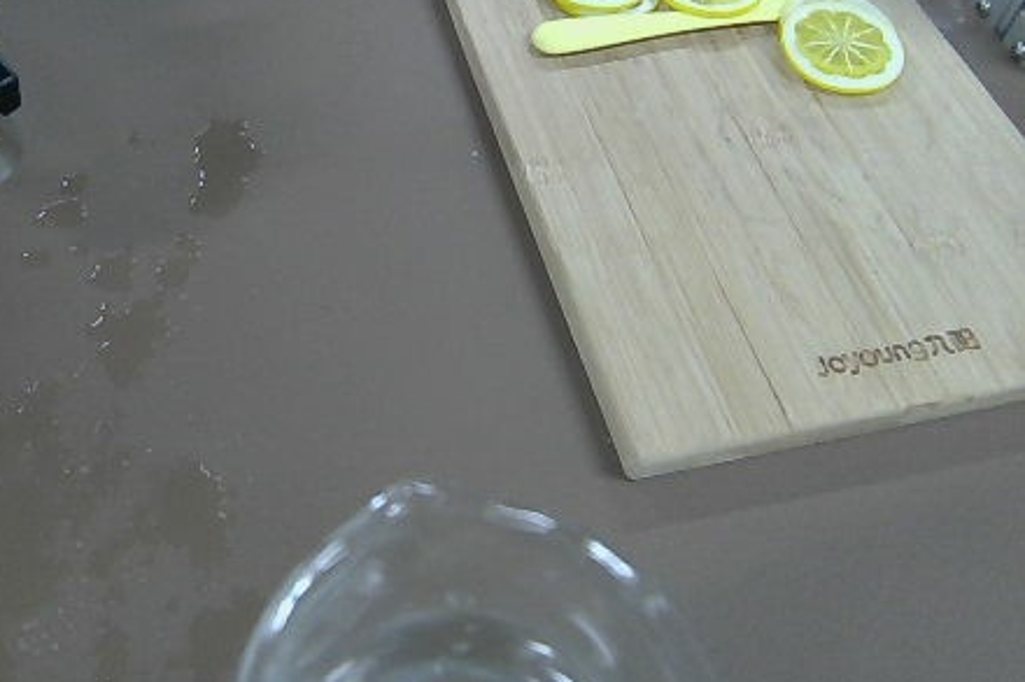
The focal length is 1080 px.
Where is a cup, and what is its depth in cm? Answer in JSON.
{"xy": [453, 620], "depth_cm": 37.6}
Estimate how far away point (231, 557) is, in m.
0.400
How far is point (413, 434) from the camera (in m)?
0.431
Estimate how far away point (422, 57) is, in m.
0.567
